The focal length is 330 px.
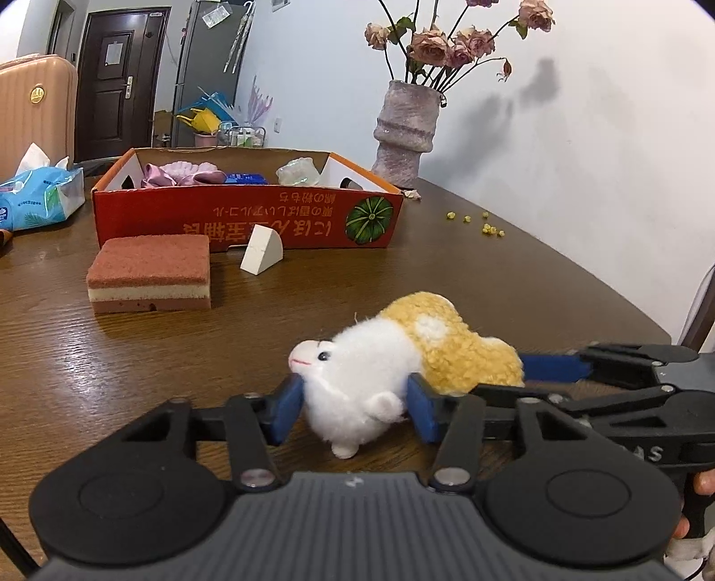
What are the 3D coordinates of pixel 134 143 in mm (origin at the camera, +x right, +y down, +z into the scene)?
(-2923, -2043, 3322)

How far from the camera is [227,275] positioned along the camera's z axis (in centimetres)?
27.5

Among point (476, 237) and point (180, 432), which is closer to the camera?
point (180, 432)

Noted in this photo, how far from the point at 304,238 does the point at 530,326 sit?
253 millimetres

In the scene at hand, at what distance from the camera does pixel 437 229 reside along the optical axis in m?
0.504

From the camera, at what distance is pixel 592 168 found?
511 mm

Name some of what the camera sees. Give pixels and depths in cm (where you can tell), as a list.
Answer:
- layered sponge [150, 273]: 20.1 cm
- blue tissue pack [38, 199]
- brown table [492, 286]: 37.3 cm
- white foam wedge [262, 244]: 28.3 cm
- red box [246, 221]: 29.5 cm

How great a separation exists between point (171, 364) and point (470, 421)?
17.4cm

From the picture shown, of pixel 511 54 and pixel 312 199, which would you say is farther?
pixel 511 54

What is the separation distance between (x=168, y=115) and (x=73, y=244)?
4.098 metres

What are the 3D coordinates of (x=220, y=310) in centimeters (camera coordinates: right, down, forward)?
(-10.1, 0.9, 23.5)

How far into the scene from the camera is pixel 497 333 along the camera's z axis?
28.9cm

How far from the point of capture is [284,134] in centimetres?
167.0

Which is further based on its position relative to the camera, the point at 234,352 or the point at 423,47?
the point at 423,47

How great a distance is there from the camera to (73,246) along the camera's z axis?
25.5cm

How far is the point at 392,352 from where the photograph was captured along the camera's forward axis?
0.159 m

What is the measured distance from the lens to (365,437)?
0.468ft

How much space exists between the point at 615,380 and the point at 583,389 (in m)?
0.105
